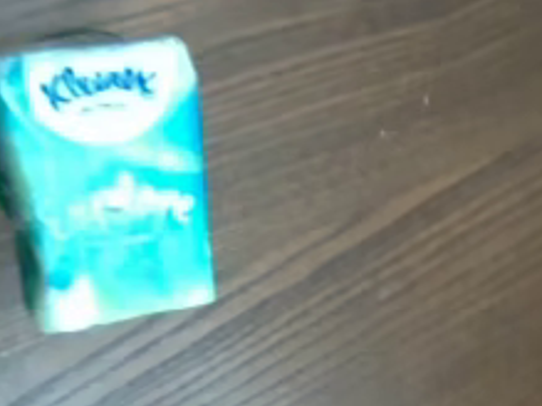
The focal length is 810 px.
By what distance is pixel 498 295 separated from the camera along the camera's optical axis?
1.380ft

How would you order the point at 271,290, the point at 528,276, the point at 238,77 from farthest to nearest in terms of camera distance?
the point at 528,276, the point at 271,290, the point at 238,77

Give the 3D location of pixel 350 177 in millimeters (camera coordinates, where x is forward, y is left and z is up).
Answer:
(369, -35, 11)

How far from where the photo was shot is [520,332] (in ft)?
1.42

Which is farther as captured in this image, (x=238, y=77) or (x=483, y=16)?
(x=483, y=16)

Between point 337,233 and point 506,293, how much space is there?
0.11m

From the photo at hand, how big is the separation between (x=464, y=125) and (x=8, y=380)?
23.5 centimetres

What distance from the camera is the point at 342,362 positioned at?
0.39m

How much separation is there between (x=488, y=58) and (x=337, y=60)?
3.07 inches

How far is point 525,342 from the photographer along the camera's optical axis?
1.431ft

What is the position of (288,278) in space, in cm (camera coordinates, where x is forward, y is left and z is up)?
(36.7, -0.7, -3.5)

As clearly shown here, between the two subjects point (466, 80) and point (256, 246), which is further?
point (466, 80)

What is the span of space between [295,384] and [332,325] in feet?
0.11

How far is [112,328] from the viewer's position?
1.104 ft

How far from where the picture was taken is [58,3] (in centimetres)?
30.1

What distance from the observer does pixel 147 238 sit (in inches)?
8.50

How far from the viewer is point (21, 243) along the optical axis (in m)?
0.21

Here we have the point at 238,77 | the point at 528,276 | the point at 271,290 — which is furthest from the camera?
the point at 528,276

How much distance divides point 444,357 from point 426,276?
0.05m

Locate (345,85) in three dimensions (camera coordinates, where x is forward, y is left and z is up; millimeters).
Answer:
(358, -31, 50)

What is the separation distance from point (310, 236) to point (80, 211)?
0.17 metres

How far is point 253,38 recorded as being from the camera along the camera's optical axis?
0.34 metres
